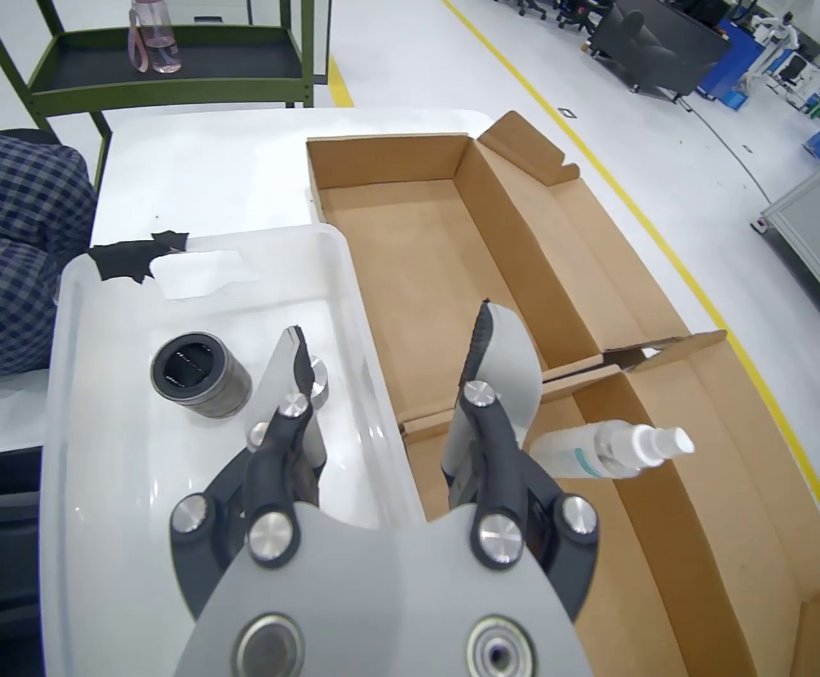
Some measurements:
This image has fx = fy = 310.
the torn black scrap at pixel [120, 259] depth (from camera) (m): 0.21
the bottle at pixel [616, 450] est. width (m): 0.04
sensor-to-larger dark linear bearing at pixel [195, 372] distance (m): 0.25
